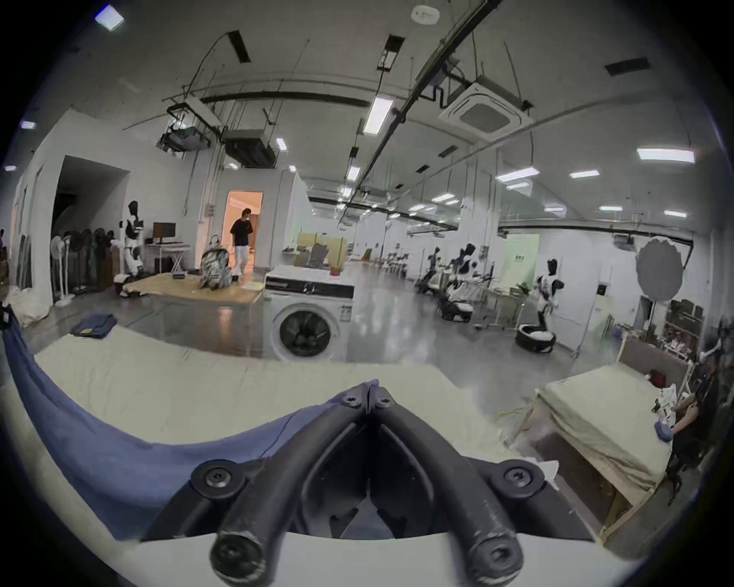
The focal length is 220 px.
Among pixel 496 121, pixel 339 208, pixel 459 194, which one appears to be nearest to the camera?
pixel 496 121

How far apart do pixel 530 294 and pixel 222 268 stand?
14.063 feet

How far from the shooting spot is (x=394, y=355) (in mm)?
2511

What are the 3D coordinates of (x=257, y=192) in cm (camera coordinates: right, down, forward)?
(-313.3, -292.1, 530.9)

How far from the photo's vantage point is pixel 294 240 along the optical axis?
692.2 centimetres

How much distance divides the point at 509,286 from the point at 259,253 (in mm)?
6564

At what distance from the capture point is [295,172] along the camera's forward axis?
5423mm

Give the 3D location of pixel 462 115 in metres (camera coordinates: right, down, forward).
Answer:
(1.354, -2.533, 2.199)

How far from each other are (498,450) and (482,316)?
15.818 feet

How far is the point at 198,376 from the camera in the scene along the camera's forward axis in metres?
0.61

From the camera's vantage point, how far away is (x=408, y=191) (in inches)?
303.94

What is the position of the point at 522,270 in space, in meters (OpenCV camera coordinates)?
(3.401, -0.512, 3.976)

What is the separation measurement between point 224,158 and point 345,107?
379.4 cm

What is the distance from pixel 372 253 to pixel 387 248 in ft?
1.84

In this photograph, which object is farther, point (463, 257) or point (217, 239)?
point (463, 257)

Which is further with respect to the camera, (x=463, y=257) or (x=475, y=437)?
(x=463, y=257)

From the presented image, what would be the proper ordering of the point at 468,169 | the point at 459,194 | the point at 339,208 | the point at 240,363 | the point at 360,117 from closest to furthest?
the point at 240,363
the point at 360,117
the point at 468,169
the point at 459,194
the point at 339,208

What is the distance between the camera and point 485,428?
0.58 metres

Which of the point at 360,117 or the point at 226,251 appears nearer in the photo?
the point at 226,251

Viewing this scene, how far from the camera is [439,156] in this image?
690.1 cm

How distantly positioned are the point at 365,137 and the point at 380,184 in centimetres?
208.9

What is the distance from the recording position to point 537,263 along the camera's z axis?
371.0cm

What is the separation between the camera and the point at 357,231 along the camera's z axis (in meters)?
7.61
